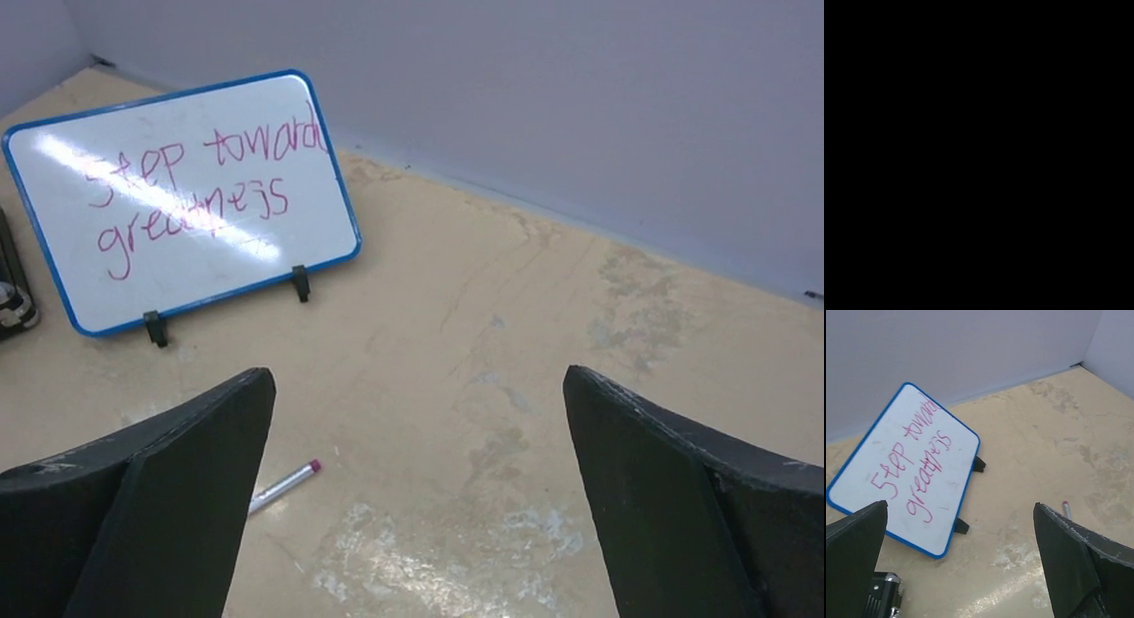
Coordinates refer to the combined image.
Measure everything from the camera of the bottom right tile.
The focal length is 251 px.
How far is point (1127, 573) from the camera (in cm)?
6.0
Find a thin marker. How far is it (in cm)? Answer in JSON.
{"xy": [1066, 509], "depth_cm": 49.9}
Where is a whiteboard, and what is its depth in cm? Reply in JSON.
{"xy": [902, 467], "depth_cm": 42.8}
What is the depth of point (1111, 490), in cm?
53.3
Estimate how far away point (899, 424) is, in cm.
45.8
